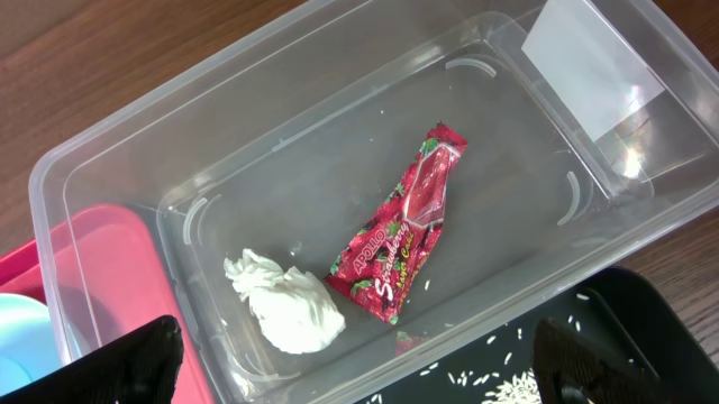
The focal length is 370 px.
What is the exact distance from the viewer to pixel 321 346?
0.704 ft

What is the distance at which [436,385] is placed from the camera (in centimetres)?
23.1

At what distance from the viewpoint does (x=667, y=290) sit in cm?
22.9

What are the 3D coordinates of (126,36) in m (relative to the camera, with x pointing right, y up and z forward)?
(-0.221, 0.158, 0.347)

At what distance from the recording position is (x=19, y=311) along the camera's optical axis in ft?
0.873

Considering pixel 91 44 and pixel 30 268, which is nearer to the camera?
pixel 30 268

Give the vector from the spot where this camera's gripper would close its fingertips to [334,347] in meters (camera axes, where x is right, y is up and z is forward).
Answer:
(-0.015, -0.064, 0.149)

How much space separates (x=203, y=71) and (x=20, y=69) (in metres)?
0.298

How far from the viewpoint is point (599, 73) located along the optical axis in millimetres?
203

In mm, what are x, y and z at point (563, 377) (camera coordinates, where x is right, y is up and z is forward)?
(46, -40, 81)

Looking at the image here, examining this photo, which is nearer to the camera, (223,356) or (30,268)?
(223,356)

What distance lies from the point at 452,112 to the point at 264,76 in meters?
0.139

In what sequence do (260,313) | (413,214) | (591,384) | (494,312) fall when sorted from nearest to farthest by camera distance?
(591,384), (494,312), (260,313), (413,214)

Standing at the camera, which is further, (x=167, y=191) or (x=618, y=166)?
(x=167, y=191)

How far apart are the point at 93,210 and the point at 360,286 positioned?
17.1 centimetres

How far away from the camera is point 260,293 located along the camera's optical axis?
0.218 m

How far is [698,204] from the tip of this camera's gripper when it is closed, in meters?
0.155

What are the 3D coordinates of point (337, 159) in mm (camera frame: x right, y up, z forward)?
(-14, 31, 278)

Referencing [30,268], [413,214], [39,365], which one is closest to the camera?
[413,214]

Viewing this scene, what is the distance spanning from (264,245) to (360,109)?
127mm

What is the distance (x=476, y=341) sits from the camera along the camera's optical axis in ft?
0.769

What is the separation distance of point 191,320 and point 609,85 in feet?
0.994

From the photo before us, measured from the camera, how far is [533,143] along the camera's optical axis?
10.22 inches

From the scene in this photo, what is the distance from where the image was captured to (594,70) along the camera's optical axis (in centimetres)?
20.4

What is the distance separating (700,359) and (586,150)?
133 mm

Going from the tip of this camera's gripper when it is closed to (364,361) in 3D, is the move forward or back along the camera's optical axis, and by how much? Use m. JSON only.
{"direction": "forward", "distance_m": 0.135}

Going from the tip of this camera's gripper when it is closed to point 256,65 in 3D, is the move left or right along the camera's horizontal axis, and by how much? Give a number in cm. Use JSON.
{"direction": "left", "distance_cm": 5.8}
